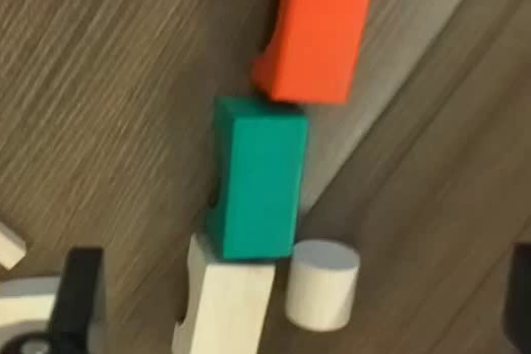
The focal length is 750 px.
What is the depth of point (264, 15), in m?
0.30
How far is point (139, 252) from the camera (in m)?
0.33
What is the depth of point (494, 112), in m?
0.34
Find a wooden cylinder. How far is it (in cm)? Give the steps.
Pixel: (321, 284)
Endpoints: (313, 331), (329, 240)
Size in pixels = √((329 - 313)² + (331 - 240)²) = 92 px
Actual size ≈ 4.1 cm
Depth = focal length · actual size / size in pixels = 750 · 4.1 / 92 = 33.4 cm
